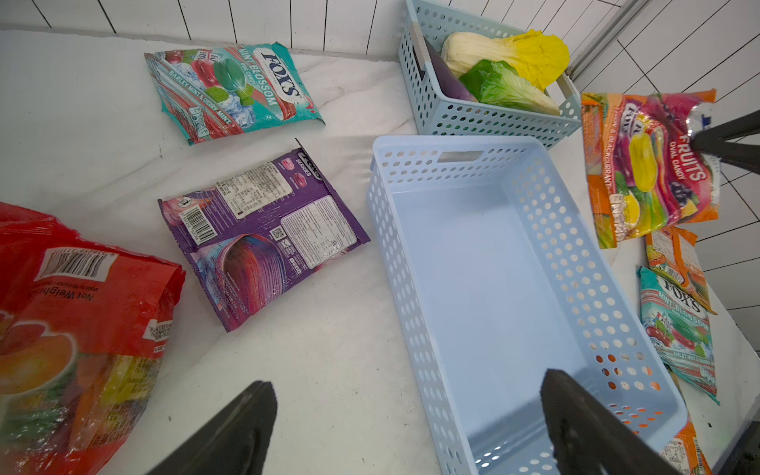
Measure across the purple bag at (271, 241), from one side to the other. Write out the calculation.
Physical size: about 12.1 cm
Edge pixels: (232, 177), (297, 283)
Size in the image = sqrt((297 - 232)^2 + (283 - 177)^2) = 124 px
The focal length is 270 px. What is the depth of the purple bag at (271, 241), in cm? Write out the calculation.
Depth = focal length * physical size / size in the image = 270 * 12.1 / 124 = 26.3 cm
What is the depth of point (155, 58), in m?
0.30
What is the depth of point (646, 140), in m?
0.24
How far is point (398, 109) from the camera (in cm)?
42.0
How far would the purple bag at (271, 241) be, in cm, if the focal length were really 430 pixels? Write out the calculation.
Depth = focal length * physical size / size in the image = 430 * 12.1 / 124 = 42.0 cm
